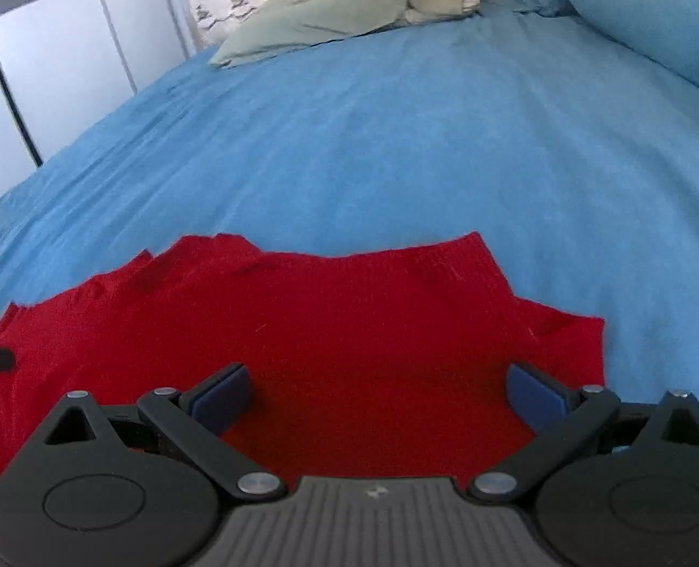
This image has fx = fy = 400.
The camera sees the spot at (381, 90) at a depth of 37.9 cm.
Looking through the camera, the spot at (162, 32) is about 126.8 cm away.
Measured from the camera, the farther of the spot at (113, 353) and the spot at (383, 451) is the spot at (113, 353).
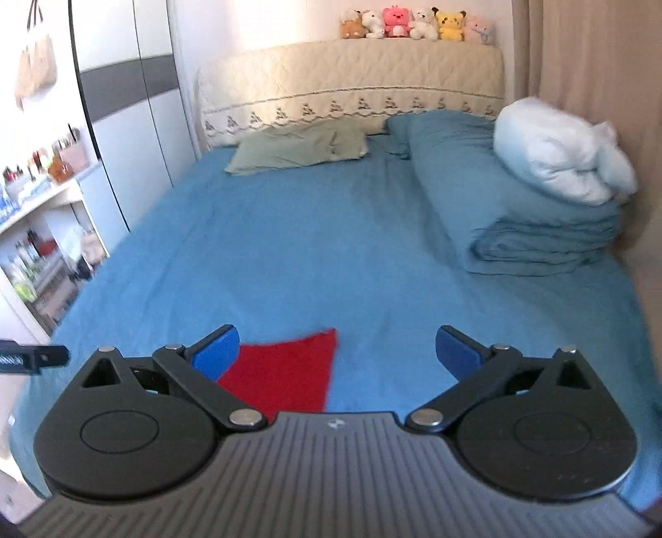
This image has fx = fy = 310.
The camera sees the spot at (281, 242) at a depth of 92.7 cm.
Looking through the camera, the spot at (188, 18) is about 133.5 cm away.
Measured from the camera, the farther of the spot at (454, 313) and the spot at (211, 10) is the spot at (211, 10).
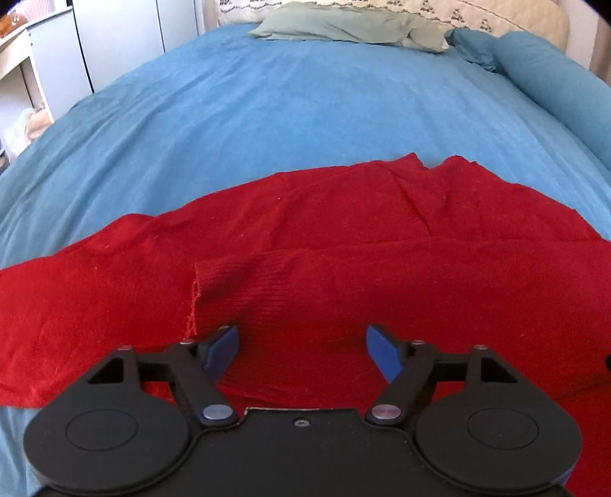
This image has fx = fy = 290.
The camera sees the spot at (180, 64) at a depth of 50.8 cm.
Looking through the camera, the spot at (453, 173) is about 22.5 cm away.
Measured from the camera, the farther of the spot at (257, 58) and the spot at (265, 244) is the spot at (257, 58).
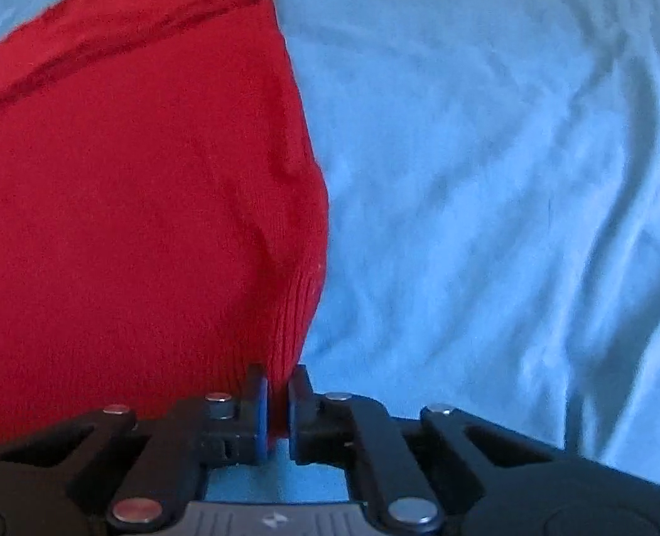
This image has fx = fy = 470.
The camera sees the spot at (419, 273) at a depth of 19.0 cm.
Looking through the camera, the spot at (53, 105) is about 29.7 cm away.
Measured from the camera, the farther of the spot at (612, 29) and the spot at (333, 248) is the spot at (612, 29).
